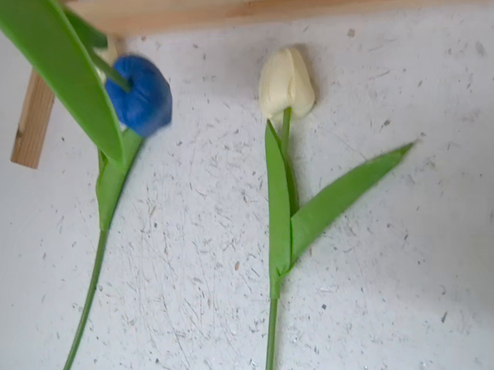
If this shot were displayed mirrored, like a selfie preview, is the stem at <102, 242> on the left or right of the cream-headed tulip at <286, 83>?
Right.
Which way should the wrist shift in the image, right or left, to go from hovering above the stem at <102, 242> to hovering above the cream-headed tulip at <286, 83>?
Right.
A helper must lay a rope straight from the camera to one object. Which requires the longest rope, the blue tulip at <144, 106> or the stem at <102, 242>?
The stem.
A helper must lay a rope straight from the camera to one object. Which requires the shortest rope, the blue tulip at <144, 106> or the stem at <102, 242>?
The blue tulip.
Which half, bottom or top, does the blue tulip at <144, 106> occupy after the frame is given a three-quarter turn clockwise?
Bottom.
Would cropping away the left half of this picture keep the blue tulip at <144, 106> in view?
No.
